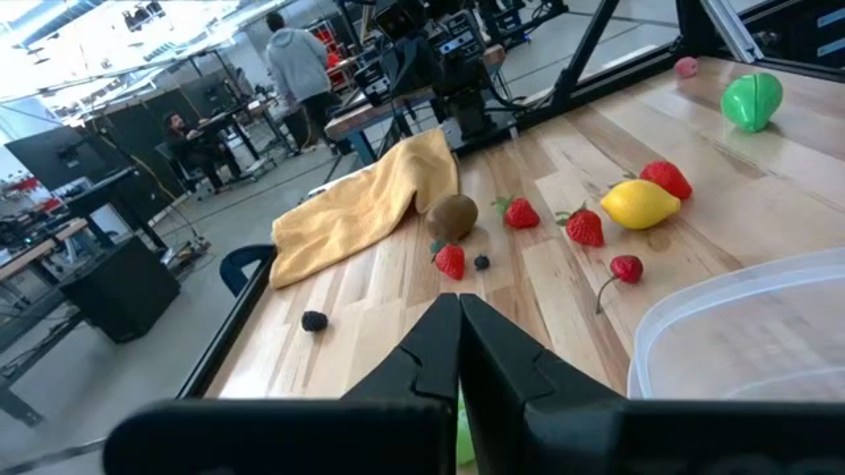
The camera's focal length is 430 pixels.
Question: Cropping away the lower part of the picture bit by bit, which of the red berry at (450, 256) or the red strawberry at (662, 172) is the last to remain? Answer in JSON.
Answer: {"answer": "the red strawberry"}

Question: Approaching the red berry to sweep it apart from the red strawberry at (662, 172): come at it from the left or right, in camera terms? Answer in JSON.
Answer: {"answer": "right"}

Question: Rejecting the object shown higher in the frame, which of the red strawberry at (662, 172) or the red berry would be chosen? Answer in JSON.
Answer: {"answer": "the red berry"}

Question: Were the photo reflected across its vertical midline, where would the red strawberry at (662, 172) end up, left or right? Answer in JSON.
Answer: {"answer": "left"}

